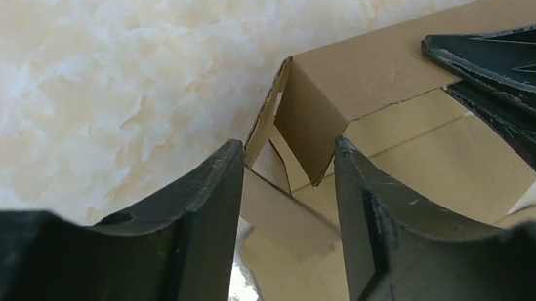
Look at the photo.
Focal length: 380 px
Query: Along the direction of approach, how far does the box at (368, 89) lie ahead of the tips?
Result: 2.6 centimetres more.
Query: am i left of the box at (368, 89)
Write 1 for yes and 0 for no.
Result: 1
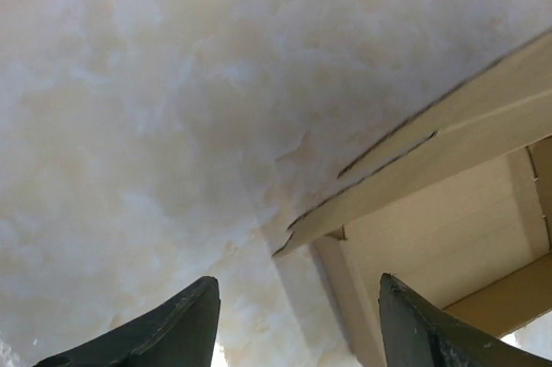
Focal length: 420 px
Query: Along the direction of approach, how far does the plain brown thin cardboard box at (487, 210) lie ahead of the tips?
Result: 12.5 centimetres more.
Query: am i left of the plain brown thin cardboard box at (487, 210)
Write 1 for yes and 0 for no.
Result: 1
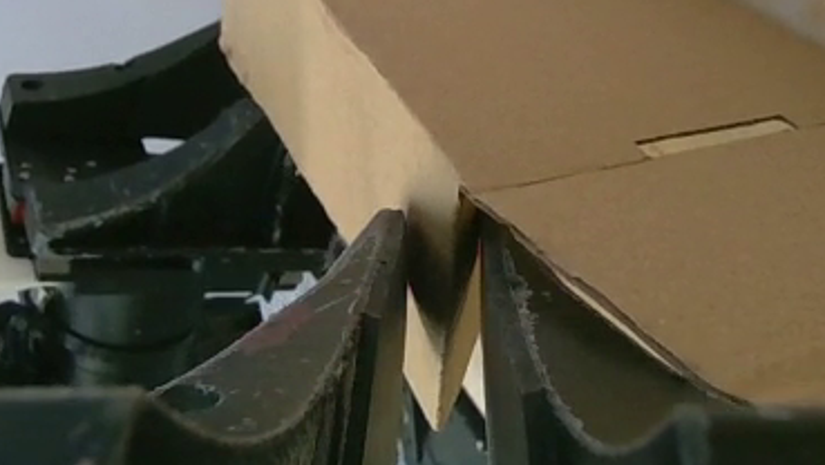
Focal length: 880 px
Query: am i left of the plain brown thin cardboard box at (808, 233)
Write 1 for yes and 0 for no.
Result: 1
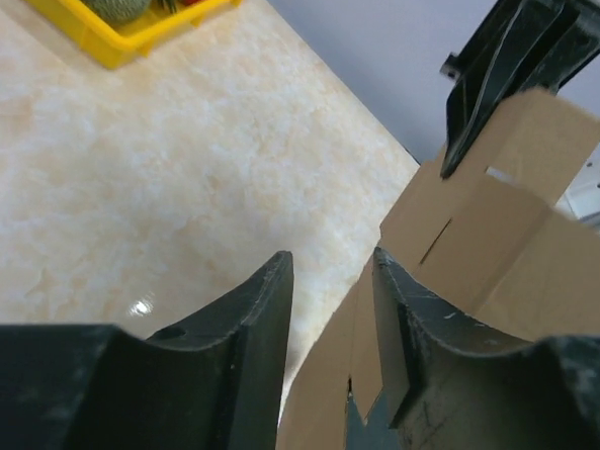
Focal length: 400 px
Query: am i left of the box at (480, 235)
Write 1 for yes and 0 for no.
Result: 1
